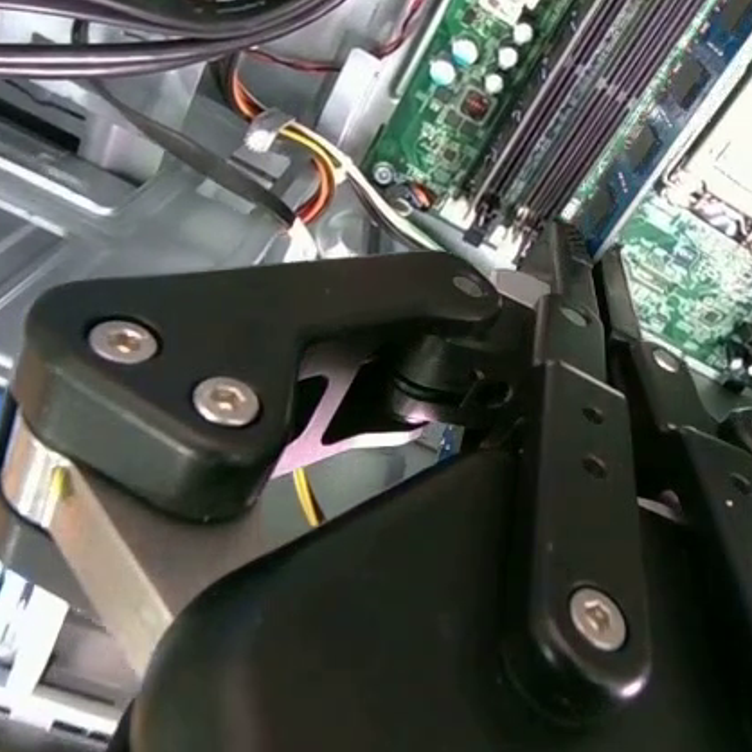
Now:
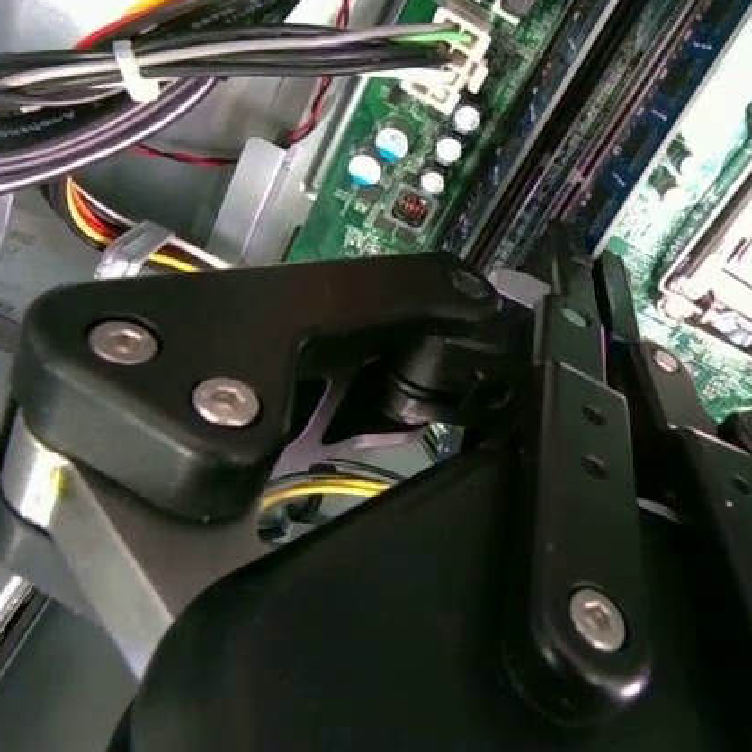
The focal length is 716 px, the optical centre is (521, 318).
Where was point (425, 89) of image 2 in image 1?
[497, 3]
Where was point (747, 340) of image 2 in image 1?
[731, 228]
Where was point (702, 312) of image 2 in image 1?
[696, 201]
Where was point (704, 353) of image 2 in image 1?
[697, 239]
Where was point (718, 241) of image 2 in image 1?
[710, 142]
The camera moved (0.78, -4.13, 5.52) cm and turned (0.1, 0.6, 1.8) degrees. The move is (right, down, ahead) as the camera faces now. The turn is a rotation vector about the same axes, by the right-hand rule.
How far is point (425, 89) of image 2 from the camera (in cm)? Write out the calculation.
In image 1: (497, 3)
Lens distortion: small
Without the rotation = (497, 3) rotated by (-0.1, -0.6, -1.8) degrees = (480, 5)
Shift in y = 5 - 89 = -84 px
Pixels from centre = 5 - 318 = -313 px
Depth = (focal length * move down - pixels from centre * move ahead) / shift = (716 * (-4.13) - (-313) * 5.52) / (-84) = (-2957.08 - (-1727.76)) / (-84) = -1229.32 / (-84) = 14.6 cm
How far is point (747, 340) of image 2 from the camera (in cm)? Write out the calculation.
In image 1: (731, 228)
Lens distortion: small
Without the rotation = (731, 228) rotated by (-0.1, -0.6, -1.8) degrees = (720, 223)
Shift in y = 223 - 340 = -117 px
Pixels from centre = 223 - 318 = -95 px
Depth = (focal length * move down - pixels from centre * move ahead) / shift = (716 * (-4.13) - (-95) * 5.52) / (-117) = (-2957.08 - (-524.4)) / (-117) = -2432.68 / (-117) = 20.8 cm
